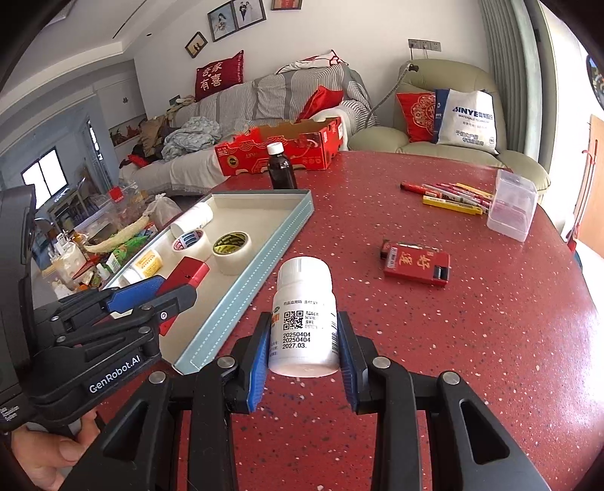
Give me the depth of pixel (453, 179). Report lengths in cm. 38.6 cm
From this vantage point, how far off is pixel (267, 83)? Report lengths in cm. 148.7 cm
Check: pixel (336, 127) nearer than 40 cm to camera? no
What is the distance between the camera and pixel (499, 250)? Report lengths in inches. 8.7 in
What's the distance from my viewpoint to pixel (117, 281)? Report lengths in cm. 25.2 cm
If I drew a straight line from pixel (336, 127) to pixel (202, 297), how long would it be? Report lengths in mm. 538 mm
